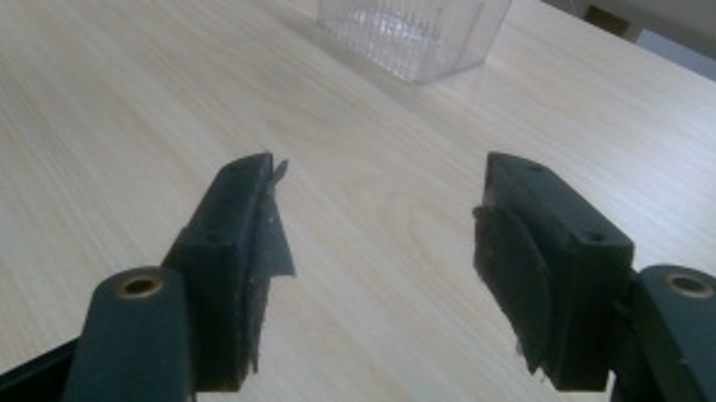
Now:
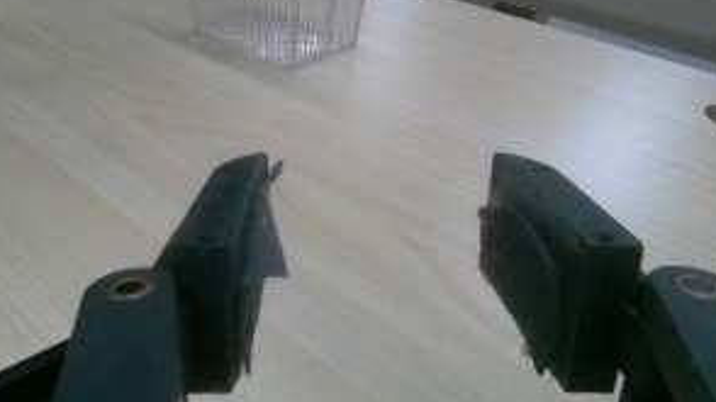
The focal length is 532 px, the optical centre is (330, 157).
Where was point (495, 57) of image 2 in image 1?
[630, 100]
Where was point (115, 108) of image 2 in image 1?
[242, 105]
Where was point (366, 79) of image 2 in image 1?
[495, 107]
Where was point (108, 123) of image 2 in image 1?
[235, 122]
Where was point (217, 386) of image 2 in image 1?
on the gripper
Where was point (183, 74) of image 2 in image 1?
[308, 73]
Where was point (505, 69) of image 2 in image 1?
[642, 117]
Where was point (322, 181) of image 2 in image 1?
[455, 228]
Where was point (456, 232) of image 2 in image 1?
hidden
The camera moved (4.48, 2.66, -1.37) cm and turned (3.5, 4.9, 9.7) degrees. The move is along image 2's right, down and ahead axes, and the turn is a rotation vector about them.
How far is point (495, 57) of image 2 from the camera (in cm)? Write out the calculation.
Match in image 1: (630, 100)
Lens distortion: small
With the camera's turn undone = (630, 100) rotated by (-3.5, -4.9, -9.7) degrees = (561, 91)
Shift in x = 561 - 495 = 66 px
Pixels from centre = 561 - 330 = 231 px
Depth = (focal length * move right - pixels from centre * move ahead) / shift = (532 * 4.48 - 231 * (-1.37)) / 66 = (2383.36 - (-316.47)) / 66 = 2699.83 / 66 = 40.9 cm
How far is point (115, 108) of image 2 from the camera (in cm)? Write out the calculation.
Match in image 1: (242, 105)
Lens distortion: small
With the camera's turn undone = (242, 105) rotated by (-3.5, -4.9, -9.7) degrees = (190, 157)
Shift in x = 190 - 115 = 75 px
Pixels from centre = 190 - 330 = -140 px
Depth = (focal length * move right - pixels from centre * move ahead) / shift = (532 * 4.48 - (-140) * (-1.37)) / 75 = (2383.36 - 191.8) / 75 = 2191.56 / 75 = 29.2 cm
